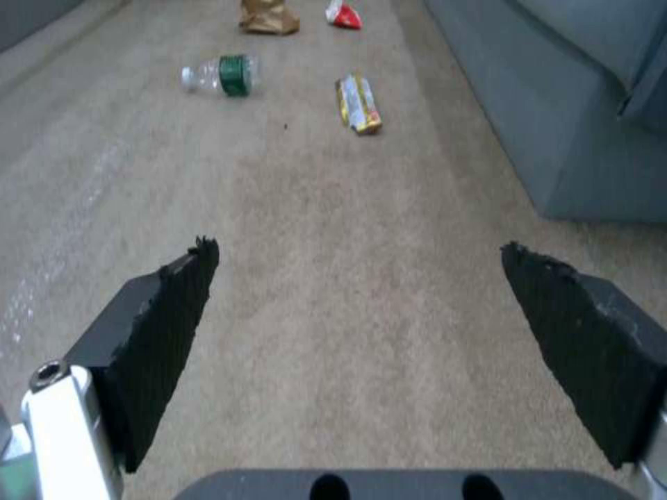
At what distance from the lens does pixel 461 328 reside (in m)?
0.409

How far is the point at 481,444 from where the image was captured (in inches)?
13.00

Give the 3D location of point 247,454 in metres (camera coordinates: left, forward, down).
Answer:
(0.083, 0.321, 0.145)

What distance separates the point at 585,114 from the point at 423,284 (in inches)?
10.64

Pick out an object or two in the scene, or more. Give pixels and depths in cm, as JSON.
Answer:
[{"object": "wrapper", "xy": [358, 105], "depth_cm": 70.4}, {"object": "bottle", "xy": [221, 76], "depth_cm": 73.6}]

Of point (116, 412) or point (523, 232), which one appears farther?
point (523, 232)

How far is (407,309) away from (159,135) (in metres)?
0.549

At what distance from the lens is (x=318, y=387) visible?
0.362 m

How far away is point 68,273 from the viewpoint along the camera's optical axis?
0.450 meters

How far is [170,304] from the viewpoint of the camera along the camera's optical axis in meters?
0.085

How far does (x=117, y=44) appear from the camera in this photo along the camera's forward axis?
0.964m

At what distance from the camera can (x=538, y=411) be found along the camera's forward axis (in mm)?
350

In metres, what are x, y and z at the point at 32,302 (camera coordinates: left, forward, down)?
(0.378, 0.420, 0.047)

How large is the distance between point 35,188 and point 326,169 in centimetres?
48.6

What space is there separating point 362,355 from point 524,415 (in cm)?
17.3

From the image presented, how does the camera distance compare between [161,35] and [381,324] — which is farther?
[161,35]

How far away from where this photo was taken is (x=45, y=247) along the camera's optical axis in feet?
1.566
